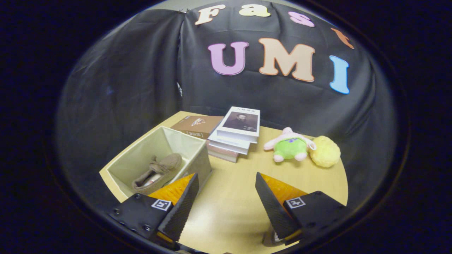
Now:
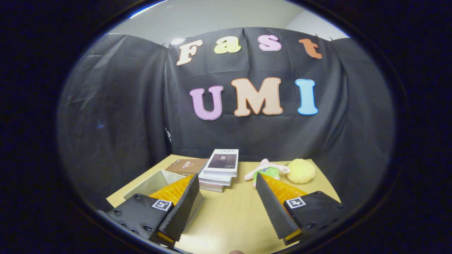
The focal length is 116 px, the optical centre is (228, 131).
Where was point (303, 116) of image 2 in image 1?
[334, 92]
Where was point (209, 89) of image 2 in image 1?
[232, 44]
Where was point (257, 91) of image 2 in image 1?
[289, 53]
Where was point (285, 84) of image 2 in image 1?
[319, 56]
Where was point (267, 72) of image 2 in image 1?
[300, 39]
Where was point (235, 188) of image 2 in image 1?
[252, 159]
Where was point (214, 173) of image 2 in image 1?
[230, 135]
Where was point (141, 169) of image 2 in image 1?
[144, 129]
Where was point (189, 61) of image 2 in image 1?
[209, 20]
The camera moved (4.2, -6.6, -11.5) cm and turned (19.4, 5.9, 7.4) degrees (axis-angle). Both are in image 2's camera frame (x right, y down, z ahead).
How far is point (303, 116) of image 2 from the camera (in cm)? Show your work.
In image 1: (334, 92)
Lens distortion: too large to triangulate
Estimated depth ≈ 73.9 cm
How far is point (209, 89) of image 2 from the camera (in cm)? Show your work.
In image 1: (232, 44)
Lens distortion: too large to triangulate
Estimated depth ≈ 89.4 cm
